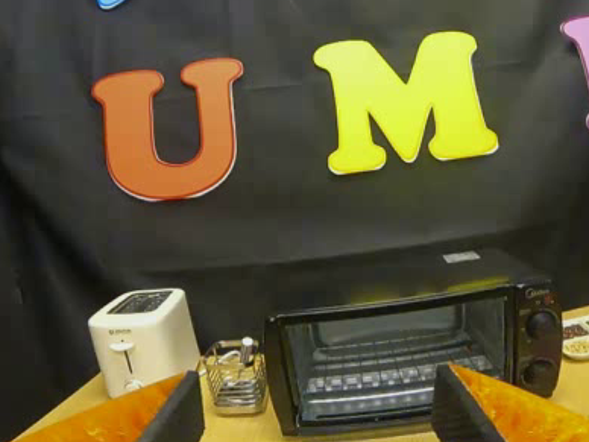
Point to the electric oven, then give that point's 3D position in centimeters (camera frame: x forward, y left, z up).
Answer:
[413,337], at (69.5, -17.5, -20.3)

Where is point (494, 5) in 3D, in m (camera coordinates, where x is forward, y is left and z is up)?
(0.885, -0.431, 0.519)

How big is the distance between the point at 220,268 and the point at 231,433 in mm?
423

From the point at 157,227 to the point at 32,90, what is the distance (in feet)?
1.447

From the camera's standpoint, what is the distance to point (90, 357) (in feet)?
3.207

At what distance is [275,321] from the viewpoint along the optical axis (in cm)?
51.7

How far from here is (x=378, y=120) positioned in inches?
35.62

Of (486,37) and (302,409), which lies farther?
(486,37)

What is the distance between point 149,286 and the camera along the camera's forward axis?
0.945 meters

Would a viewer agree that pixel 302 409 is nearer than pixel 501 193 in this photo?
Yes

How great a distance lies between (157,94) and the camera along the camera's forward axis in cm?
92.3

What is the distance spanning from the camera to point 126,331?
0.649m

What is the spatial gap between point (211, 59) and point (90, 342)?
0.733m

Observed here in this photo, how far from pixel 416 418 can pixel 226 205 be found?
57.6 centimetres

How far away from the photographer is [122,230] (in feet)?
3.086

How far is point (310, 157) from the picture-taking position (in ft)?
3.003

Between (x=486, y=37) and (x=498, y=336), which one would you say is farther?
(x=486, y=37)

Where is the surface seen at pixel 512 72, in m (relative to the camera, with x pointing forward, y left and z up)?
(0.884, -0.450, 0.340)
